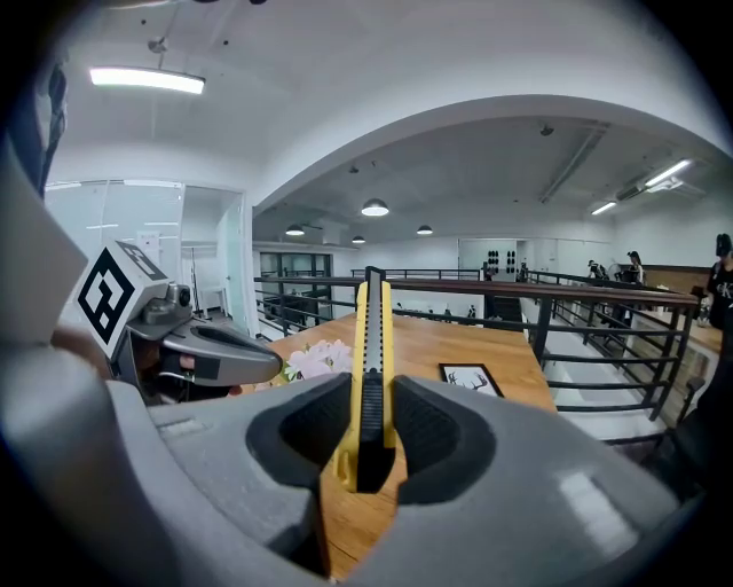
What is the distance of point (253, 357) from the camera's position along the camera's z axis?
5.01 inches

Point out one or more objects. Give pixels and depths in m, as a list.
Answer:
- knife (371, 331): 0.123 m

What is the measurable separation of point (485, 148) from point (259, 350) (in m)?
3.978

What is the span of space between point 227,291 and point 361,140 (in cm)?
364.2

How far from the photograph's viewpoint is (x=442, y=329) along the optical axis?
0.830 m

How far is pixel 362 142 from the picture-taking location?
120.1 cm

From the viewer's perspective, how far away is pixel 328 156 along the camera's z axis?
138.1cm

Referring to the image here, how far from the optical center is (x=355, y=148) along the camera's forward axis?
50.26 inches

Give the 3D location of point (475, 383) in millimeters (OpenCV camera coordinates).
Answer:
(292, 258, 401)

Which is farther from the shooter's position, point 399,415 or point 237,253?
point 237,253

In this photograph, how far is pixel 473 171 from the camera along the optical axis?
2995mm

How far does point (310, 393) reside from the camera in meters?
0.074

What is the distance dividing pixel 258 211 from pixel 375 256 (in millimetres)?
4523

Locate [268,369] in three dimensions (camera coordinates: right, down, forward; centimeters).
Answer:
(-9.1, 7.1, 13.4)

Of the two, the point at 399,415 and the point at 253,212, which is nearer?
the point at 399,415

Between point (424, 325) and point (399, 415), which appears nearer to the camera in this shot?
point (399, 415)

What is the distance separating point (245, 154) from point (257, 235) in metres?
2.899

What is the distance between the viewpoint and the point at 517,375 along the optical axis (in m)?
0.406
